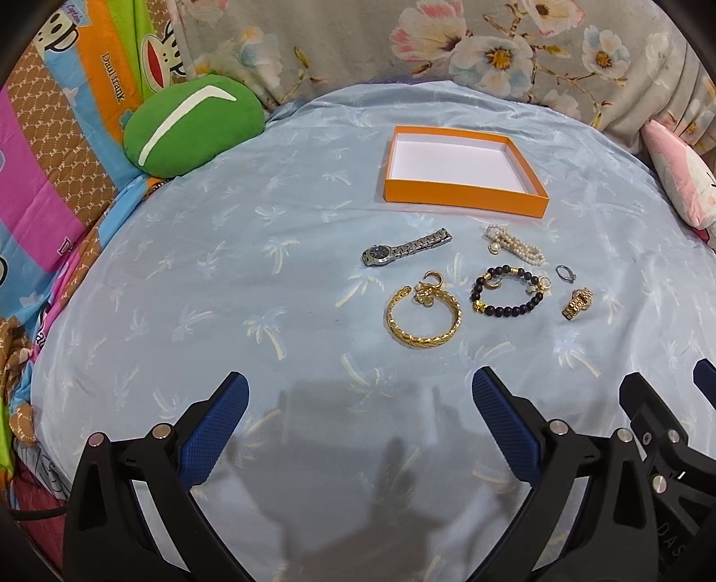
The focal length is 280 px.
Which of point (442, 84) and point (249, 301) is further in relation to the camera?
point (442, 84)

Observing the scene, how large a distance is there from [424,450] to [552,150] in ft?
1.90

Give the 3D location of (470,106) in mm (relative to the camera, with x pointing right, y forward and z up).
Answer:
(246, 470, 403)

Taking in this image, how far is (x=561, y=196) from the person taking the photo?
31.2cm

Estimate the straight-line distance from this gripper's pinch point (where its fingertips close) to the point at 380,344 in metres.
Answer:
0.08

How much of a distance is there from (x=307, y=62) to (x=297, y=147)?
11.32 inches

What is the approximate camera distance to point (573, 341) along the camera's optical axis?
0.595 ft

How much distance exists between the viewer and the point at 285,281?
0.832 ft

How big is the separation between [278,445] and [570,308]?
0.27 m

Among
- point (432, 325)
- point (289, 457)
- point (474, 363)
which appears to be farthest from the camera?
point (432, 325)

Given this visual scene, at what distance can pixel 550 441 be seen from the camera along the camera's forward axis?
58mm

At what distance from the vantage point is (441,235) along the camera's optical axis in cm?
26.2

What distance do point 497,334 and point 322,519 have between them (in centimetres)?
18.6

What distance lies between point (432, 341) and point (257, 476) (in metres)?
0.16

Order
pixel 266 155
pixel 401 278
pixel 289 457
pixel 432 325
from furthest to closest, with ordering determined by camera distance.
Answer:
pixel 266 155, pixel 401 278, pixel 432 325, pixel 289 457

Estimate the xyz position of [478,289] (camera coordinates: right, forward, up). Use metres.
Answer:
(0.104, 0.222, 0.001)

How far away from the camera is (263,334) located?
220mm

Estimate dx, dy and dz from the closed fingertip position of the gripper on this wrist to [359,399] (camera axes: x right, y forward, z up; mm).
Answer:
(1, 49, -41)

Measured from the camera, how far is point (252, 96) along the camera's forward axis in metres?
0.54

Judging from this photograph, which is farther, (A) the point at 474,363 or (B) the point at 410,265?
(B) the point at 410,265

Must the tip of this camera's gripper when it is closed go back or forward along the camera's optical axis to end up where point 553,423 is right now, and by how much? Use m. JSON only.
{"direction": "back", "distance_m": 0.067}

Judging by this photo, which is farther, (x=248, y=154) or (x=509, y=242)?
(x=248, y=154)

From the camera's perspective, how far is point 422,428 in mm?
162

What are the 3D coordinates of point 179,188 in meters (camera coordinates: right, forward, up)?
(-0.355, 0.435, 0.201)

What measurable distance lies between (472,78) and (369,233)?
0.57 metres

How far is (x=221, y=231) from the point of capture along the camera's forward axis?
320 mm

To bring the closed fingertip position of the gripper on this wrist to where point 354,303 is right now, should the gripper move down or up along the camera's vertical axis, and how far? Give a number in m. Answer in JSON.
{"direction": "up", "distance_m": 0.024}
